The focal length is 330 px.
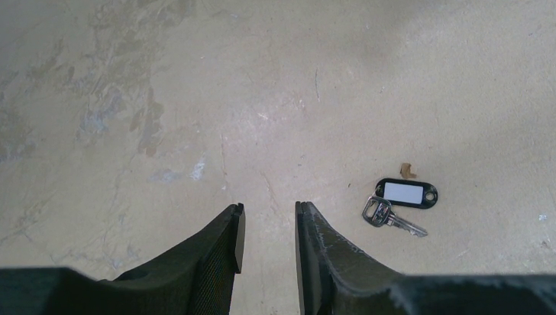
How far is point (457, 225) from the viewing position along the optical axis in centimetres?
25.3

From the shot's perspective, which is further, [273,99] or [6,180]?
[6,180]

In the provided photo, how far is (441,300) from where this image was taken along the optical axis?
1.26 inches

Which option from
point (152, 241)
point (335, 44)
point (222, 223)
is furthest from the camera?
point (152, 241)

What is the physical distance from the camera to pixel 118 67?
14.85 inches

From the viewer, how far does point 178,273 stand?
71 millimetres

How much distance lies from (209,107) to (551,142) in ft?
0.962

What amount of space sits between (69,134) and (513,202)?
0.457 meters

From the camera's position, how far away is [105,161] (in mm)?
375

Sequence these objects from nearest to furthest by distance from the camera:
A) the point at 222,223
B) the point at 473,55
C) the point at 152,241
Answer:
the point at 222,223
the point at 473,55
the point at 152,241

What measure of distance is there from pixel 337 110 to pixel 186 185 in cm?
16.8

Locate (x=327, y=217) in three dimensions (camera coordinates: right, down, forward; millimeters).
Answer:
(43, 52, 287)

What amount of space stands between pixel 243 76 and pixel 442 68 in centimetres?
18.0

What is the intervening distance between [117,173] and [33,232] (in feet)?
0.466

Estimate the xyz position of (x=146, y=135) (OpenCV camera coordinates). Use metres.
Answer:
(-0.142, -0.024, 0.358)

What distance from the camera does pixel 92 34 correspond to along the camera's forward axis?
394 millimetres

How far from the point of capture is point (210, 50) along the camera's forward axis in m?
0.338

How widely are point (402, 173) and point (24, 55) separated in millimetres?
484

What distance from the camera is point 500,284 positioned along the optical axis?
3.3cm

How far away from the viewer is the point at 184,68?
1.139 feet

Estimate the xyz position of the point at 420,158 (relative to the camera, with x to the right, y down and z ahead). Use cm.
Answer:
(11.7, 0.1, 26.5)

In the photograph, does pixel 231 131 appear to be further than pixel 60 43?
No

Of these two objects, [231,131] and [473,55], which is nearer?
[473,55]
